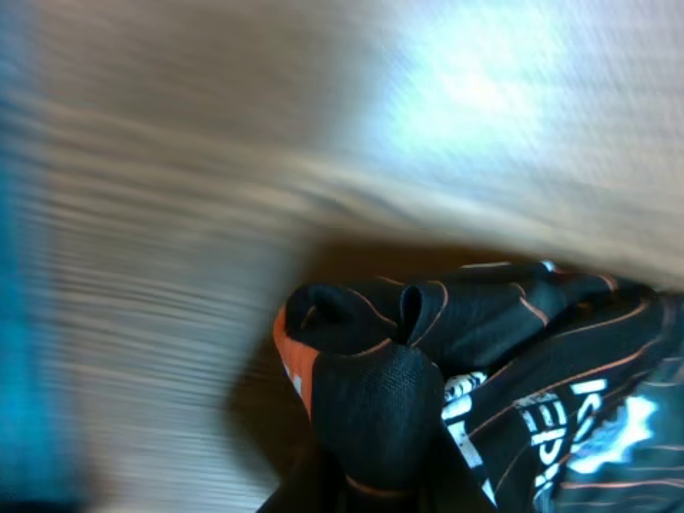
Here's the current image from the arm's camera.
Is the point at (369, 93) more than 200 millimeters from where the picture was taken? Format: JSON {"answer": false}
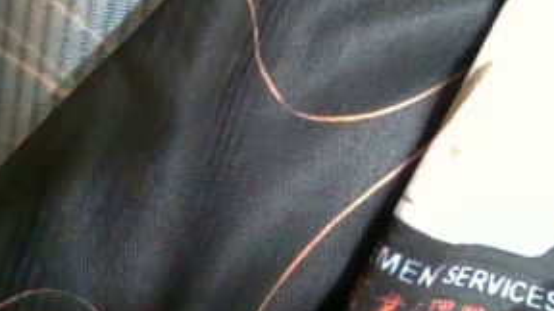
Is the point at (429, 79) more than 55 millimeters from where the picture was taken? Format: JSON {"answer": true}
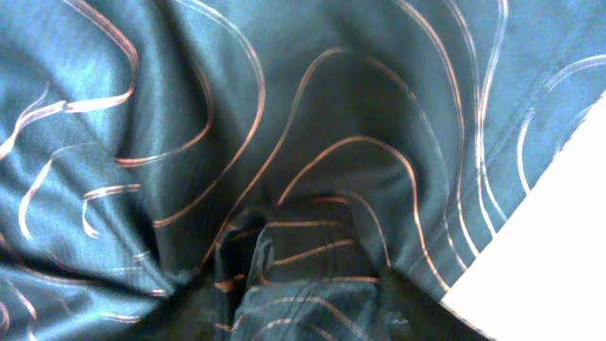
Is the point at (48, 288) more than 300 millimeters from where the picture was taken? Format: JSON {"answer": false}
